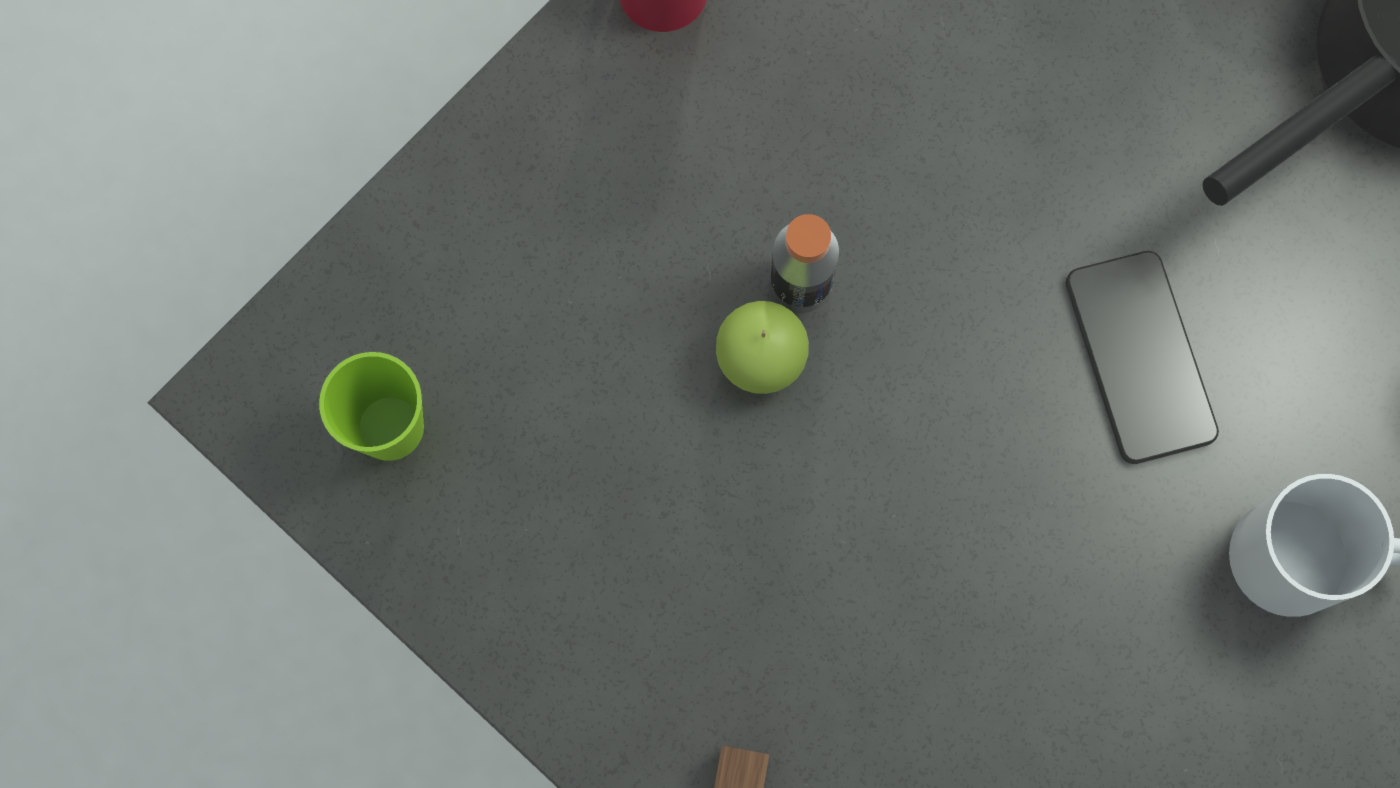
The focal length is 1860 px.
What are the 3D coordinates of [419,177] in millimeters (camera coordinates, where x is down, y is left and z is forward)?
(-158, 205, 1363)

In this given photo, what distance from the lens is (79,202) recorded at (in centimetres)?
218.6

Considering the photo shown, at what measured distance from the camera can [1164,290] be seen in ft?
4.368

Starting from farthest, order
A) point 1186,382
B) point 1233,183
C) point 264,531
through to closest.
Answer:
point 264,531, point 1186,382, point 1233,183

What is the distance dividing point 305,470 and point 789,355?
350 mm

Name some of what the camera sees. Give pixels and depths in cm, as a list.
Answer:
- cup (373, 406): 131.8 cm

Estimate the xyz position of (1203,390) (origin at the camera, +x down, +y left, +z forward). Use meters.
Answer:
(-0.002, -0.355, 1.314)

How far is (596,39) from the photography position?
1389mm

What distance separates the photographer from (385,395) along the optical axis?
1.315 metres

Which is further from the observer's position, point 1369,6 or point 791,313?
point 1369,6

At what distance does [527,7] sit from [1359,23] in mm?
1178

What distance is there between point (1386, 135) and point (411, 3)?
4.132 ft

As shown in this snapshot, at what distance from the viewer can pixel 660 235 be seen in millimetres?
1352

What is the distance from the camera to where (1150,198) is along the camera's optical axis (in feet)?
4.451

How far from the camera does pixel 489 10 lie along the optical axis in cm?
224.2

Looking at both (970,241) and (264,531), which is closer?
(970,241)

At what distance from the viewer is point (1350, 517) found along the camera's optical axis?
126.1 cm

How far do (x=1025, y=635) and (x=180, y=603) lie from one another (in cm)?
112.8
